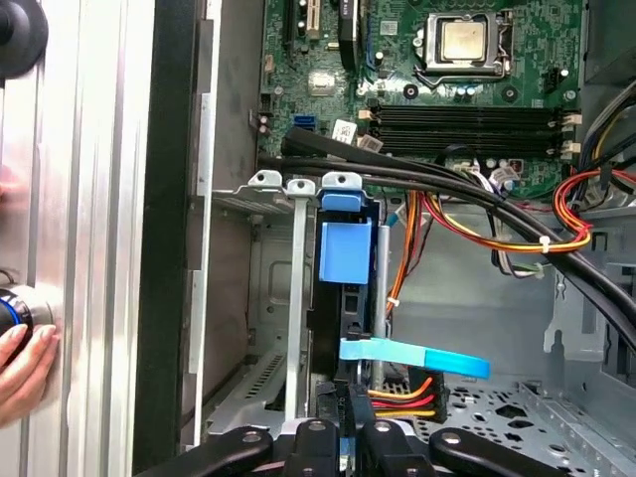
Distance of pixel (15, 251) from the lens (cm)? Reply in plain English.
The camera sees pixel (15, 251) at a depth of 36.3 centimetres.
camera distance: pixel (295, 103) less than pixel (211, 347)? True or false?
False
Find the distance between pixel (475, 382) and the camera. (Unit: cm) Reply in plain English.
The depth of pixel (475, 382) is 32.0 centimetres.
